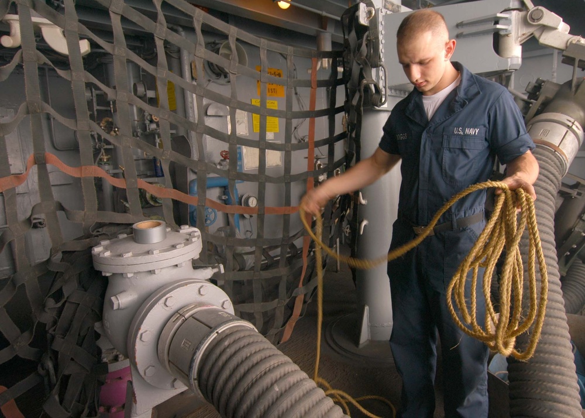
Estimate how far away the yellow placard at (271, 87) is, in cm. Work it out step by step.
Edges: (270, 67), (270, 96)
Real span ≈ 27.8 cm
Apparent span = 96 − 67 = 29 px
Focal length ≈ 360 px
Depth = focal length × real span / apparent span = 360 × 27.8 / 29 = 345.1 cm
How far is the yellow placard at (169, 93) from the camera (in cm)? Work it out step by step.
Edges: (168, 80), (170, 110)
Real span ≈ 25.7 cm
Apparent span = √((170 − 168)² + (110 − 80)²) = 30 px
Depth = focal length × real span / apparent span = 360 × 25.7 / 30 = 308.4 cm
